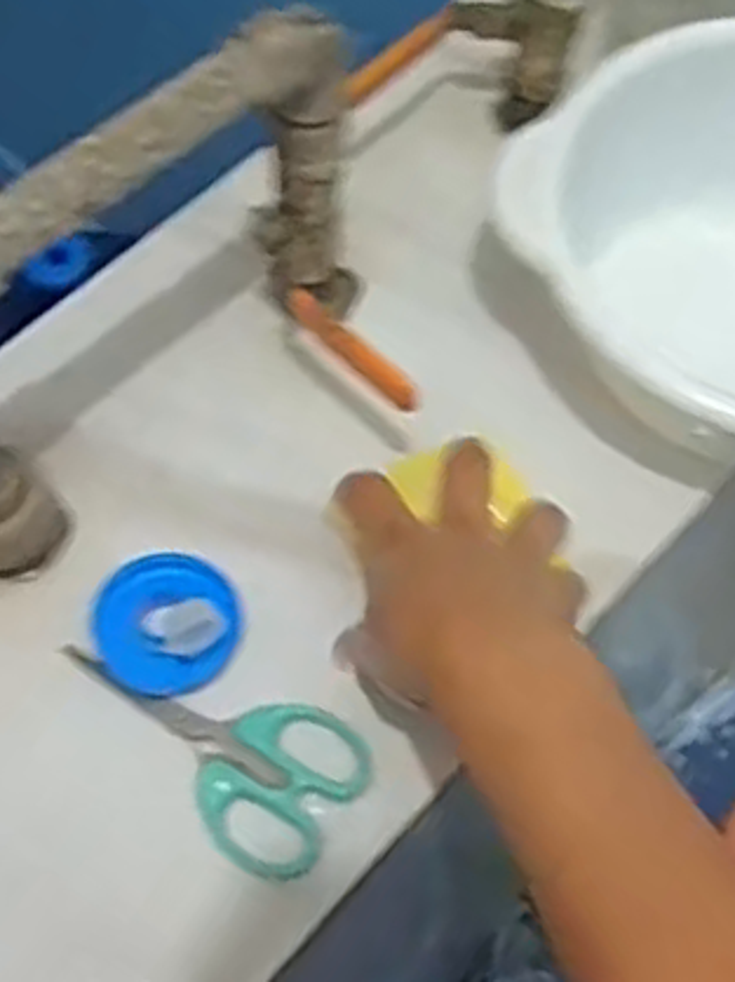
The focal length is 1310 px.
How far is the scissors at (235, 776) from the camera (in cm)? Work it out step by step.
Edge pixels: (63, 650), (314, 819)
Actual size across the view: about 11.3 cm
Apparent size = sqrt((314 - 63)^2 + (819 - 650)^2) = 303 px
Distance from the camera = focal length * actual size / apparent size = 1310 * 11.3 / 303 = 48.9 cm
